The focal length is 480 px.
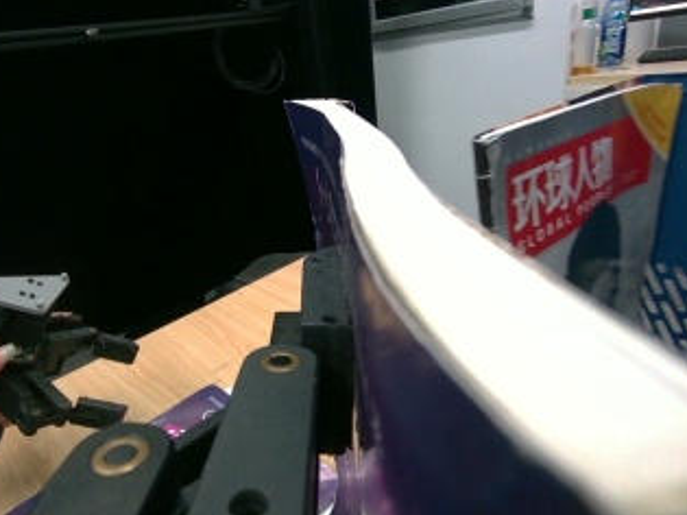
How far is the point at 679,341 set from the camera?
0.372 metres

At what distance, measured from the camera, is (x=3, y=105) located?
45.32 inches

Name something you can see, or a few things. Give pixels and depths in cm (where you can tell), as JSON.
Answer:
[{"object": "page block", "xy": [517, 321]}, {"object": "red-titled magazine", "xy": [570, 180], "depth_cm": 25.5}]

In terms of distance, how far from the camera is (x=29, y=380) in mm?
362

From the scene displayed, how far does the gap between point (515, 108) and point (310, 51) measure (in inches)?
27.23

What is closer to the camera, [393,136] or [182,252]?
[182,252]

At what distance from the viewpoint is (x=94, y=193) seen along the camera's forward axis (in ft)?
4.546

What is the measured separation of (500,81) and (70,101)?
1274 mm

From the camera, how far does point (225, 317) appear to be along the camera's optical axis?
647 mm

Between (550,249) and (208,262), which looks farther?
(208,262)

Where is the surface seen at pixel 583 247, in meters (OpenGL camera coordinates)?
(0.137, 0.006, -0.276)

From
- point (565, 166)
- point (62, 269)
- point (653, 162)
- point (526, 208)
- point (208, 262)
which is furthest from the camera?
point (208, 262)

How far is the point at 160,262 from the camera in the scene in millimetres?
1624

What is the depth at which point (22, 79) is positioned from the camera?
1.163m

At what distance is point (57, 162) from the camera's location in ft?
4.216

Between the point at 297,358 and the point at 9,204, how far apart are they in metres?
1.466

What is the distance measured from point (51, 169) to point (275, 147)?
0.766 m

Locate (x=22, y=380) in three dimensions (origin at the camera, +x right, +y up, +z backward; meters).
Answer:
(-0.254, -0.098, -0.361)
